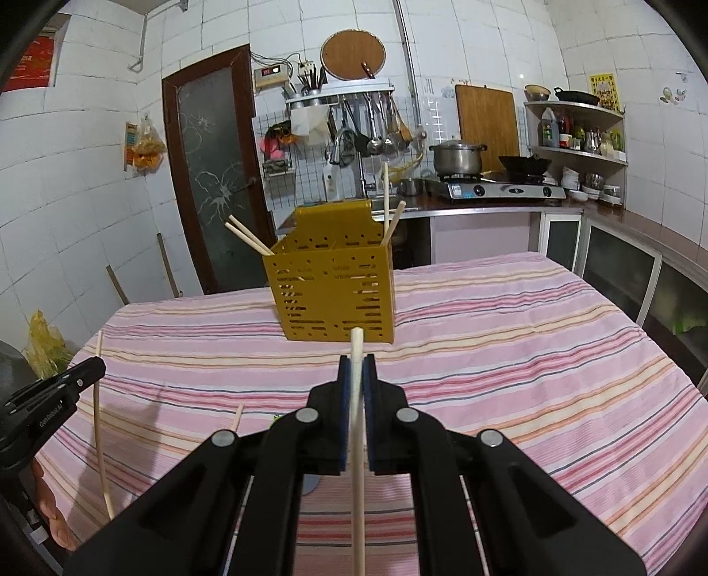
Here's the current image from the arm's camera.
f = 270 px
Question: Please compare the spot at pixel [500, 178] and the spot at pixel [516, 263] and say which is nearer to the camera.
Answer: spot at pixel [516, 263]

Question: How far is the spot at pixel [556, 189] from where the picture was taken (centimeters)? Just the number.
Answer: 104.8

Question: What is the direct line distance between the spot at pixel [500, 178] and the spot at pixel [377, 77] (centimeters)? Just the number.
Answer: 89.4

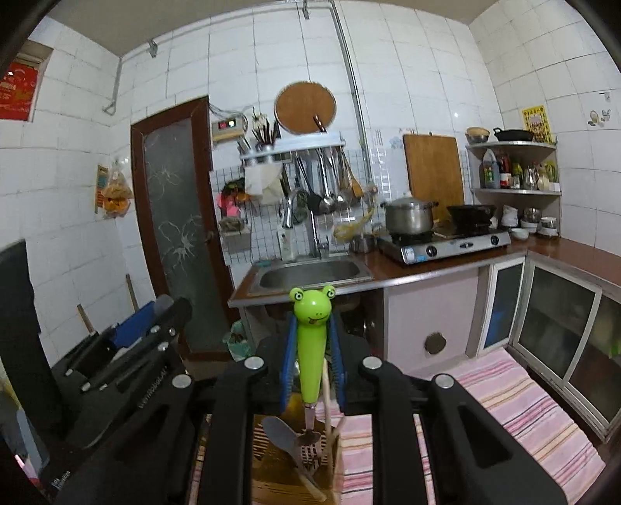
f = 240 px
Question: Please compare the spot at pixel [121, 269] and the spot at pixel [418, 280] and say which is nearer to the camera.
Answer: spot at pixel [418, 280]

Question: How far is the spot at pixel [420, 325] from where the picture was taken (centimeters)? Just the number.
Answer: 101.5

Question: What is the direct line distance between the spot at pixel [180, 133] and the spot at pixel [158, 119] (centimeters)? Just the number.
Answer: 24.3

